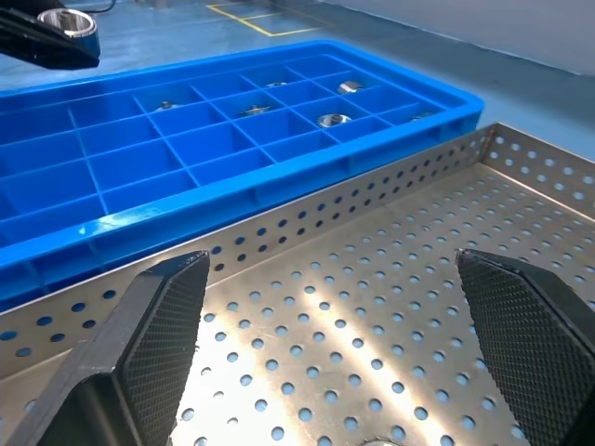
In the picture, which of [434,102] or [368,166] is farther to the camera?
[434,102]

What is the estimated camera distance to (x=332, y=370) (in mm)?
207

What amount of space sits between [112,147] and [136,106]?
73 millimetres

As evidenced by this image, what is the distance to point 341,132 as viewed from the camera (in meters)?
0.350

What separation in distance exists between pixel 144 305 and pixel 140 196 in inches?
8.96

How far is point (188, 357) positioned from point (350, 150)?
222mm

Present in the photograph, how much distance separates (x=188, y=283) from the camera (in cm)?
8.5

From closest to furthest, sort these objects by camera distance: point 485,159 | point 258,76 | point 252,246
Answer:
point 252,246 < point 485,159 < point 258,76

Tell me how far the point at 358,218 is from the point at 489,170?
0.560 feet

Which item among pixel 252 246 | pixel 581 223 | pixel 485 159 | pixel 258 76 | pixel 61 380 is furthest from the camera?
pixel 258 76

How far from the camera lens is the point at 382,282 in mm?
255

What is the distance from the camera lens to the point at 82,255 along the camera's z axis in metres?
0.206

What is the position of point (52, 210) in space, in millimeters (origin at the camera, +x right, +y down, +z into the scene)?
(-160, -8, 243)

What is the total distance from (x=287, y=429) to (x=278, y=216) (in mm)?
128

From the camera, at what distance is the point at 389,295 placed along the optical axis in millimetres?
247

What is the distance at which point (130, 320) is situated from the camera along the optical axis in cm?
6.5

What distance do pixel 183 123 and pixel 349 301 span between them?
0.254 m

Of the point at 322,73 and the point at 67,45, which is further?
the point at 322,73

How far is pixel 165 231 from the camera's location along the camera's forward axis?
227mm

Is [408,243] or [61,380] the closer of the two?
[61,380]

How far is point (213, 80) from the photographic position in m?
0.438

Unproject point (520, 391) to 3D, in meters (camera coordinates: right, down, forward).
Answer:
(0.048, 0.035, 0.075)

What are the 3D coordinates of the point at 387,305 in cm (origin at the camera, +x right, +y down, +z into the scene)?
(6.3, 5.5, 24.1)
